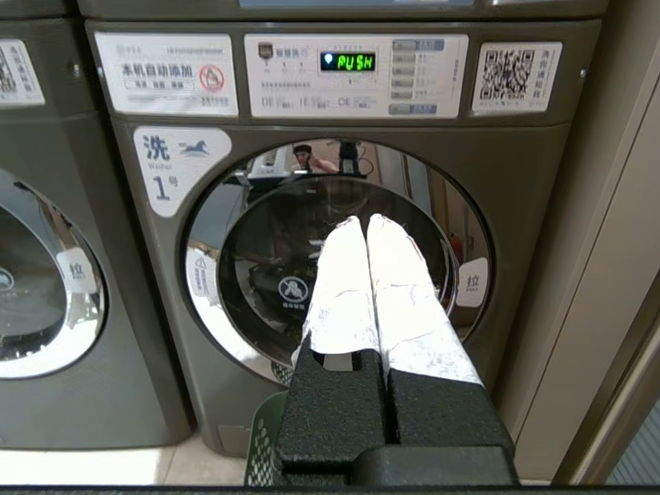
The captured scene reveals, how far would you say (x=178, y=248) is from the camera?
29.24 inches

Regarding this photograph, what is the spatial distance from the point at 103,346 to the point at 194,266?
0.323 m

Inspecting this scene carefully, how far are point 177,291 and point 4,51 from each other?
439mm

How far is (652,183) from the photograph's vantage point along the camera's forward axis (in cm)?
62.5

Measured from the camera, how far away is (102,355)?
0.913 m

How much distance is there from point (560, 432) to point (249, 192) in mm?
827

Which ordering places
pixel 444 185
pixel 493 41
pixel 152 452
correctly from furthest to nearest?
pixel 152 452 → pixel 444 185 → pixel 493 41

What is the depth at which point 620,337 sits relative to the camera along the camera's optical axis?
2.577 feet

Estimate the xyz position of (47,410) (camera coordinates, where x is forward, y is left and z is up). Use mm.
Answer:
(1007, 659, -379)

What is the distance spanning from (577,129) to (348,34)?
1.268 feet

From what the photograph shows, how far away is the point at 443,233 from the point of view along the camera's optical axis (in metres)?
0.710

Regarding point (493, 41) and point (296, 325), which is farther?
point (296, 325)

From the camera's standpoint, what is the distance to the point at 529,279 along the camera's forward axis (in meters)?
0.836

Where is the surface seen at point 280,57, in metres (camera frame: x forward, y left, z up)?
(0.556, 0.065, 0.239)

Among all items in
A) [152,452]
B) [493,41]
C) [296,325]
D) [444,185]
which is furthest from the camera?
[152,452]

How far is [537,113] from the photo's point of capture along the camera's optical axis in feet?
1.951

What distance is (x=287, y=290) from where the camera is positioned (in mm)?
784

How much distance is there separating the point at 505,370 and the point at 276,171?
66.4 cm

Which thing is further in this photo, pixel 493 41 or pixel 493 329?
pixel 493 329

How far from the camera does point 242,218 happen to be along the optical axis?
27.74 inches

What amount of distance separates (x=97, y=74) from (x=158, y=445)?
887mm

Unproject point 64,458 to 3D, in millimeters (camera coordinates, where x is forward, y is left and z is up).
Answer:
(1093, 673, -531)
